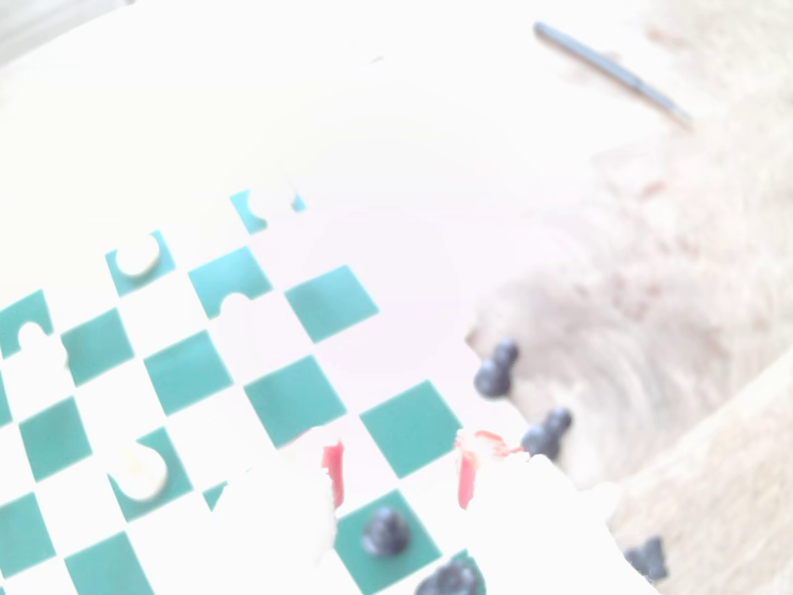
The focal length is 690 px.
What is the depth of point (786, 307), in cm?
29.4
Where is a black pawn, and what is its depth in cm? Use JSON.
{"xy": [385, 531], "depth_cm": 23.8}
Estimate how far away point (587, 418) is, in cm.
26.8
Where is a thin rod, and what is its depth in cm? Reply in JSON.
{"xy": [611, 69], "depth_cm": 37.4}
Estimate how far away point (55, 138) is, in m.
0.35
